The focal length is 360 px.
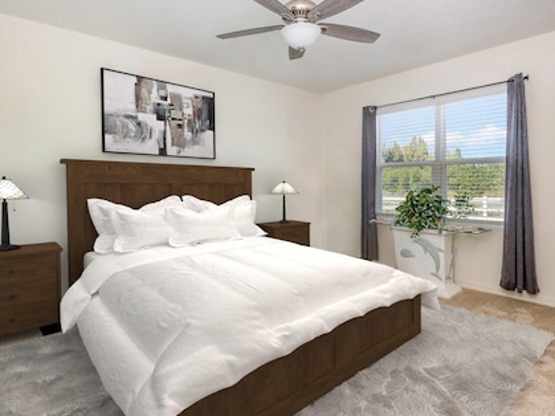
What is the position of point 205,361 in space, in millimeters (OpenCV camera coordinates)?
(-290, 627, 1564)

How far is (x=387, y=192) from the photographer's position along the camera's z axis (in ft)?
15.8

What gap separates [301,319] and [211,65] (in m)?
3.28

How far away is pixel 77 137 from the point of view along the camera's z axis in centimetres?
341

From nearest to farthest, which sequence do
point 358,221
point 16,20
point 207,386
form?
1. point 207,386
2. point 16,20
3. point 358,221

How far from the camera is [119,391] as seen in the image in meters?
1.70

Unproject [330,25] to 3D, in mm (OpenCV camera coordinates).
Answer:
(335, -1143, 2155)

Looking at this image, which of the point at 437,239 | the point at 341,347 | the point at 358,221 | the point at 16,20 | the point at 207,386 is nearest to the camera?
the point at 207,386

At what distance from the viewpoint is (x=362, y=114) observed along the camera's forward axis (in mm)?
4867

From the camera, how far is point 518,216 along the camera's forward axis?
11.1 ft

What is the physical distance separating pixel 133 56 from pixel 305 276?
2930mm

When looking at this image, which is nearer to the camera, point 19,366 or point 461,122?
point 19,366

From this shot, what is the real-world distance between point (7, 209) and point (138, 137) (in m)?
1.26

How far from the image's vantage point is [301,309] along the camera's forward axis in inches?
78.6

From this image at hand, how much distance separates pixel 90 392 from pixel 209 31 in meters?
2.85

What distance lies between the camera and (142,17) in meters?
2.97

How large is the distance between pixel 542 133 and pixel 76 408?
166 inches

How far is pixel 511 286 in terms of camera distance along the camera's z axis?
350 cm

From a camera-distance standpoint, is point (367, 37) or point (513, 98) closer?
point (367, 37)

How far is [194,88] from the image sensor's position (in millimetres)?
4048

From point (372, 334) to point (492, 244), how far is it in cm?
224

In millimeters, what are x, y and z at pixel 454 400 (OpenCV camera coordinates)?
(953, 1022, 1950)
